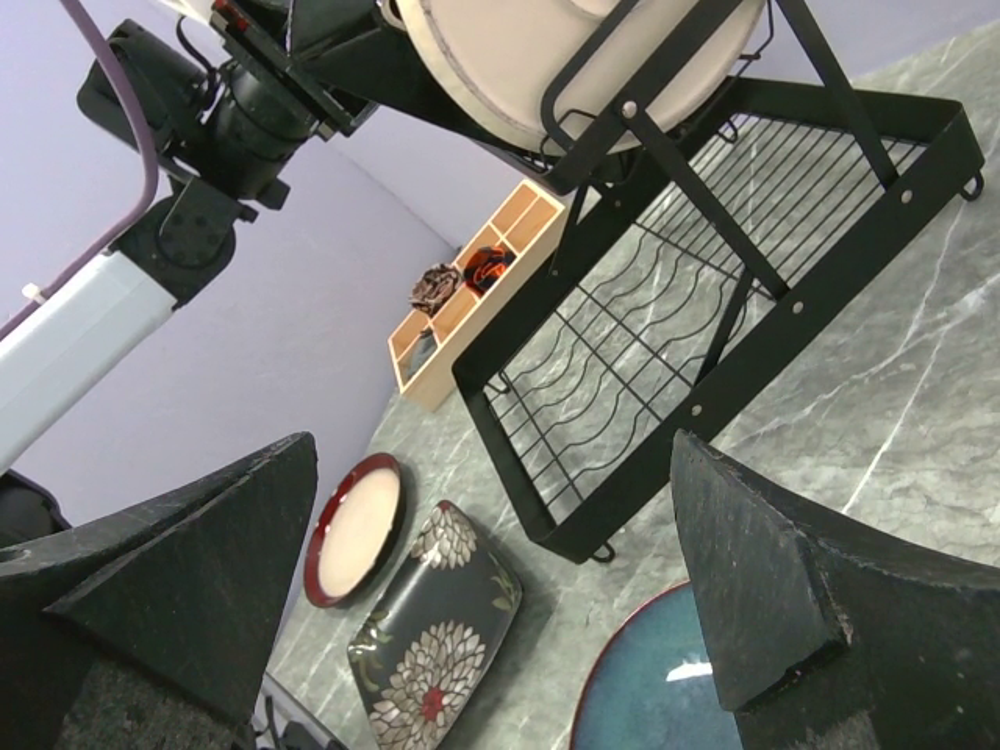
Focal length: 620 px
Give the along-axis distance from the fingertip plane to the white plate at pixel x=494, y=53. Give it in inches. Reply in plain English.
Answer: The remaining forward travel before the fingers are even with the white plate at pixel x=494, y=53 is 8.6 inches.
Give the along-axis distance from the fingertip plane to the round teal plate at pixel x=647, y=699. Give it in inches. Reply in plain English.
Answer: The remaining forward travel before the fingers are even with the round teal plate at pixel x=647, y=699 is 0.3 inches.
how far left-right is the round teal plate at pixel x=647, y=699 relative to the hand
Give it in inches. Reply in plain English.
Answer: The left-right offset of the round teal plate at pixel x=647, y=699 with respect to the end effector is 3.6 inches right.
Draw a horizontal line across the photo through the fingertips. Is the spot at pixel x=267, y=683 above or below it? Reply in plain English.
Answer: In the photo, the spot at pixel x=267, y=683 is below the fingertips.
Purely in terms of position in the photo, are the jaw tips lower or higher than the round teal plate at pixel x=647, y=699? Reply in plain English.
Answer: The jaw tips are higher in the photo.
